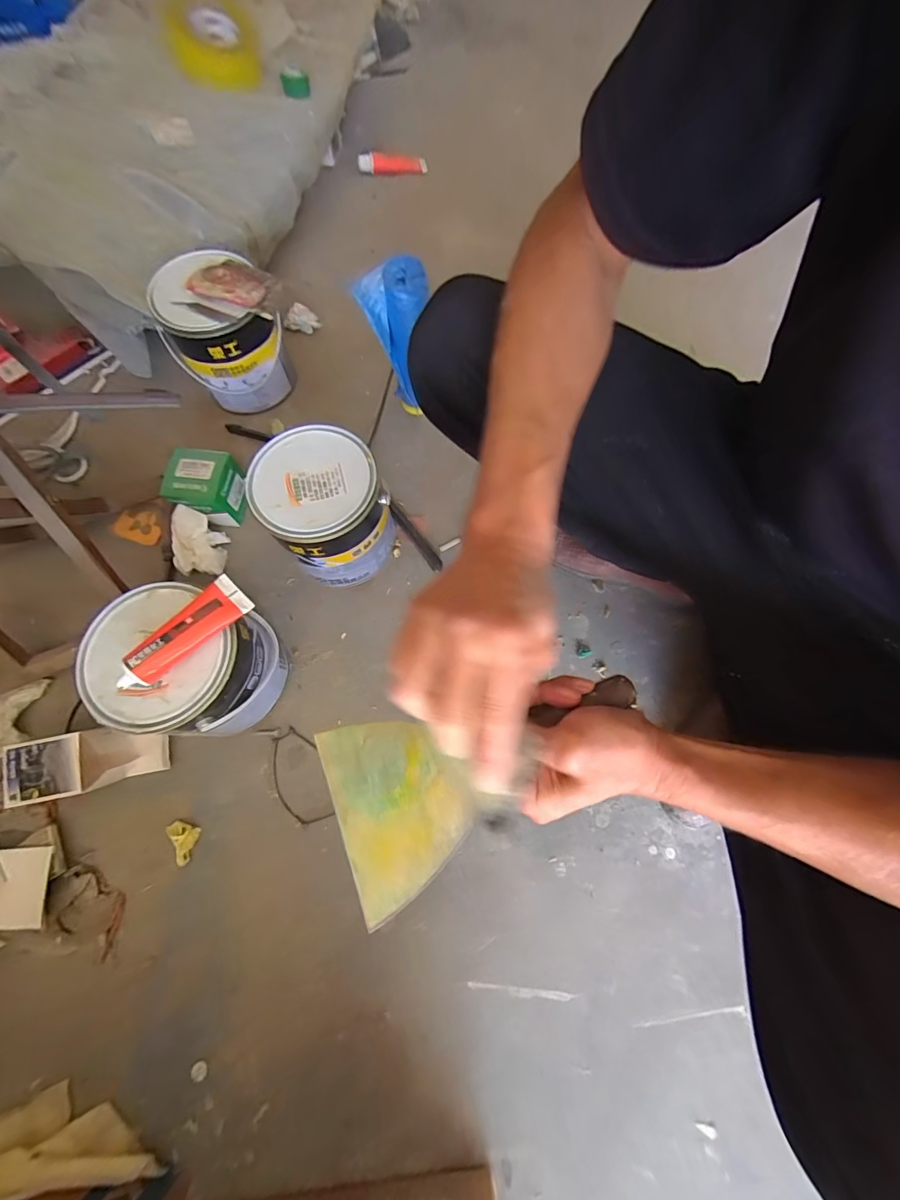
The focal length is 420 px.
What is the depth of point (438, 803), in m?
0.28
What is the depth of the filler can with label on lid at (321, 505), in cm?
57.5
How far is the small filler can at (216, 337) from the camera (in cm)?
66.0
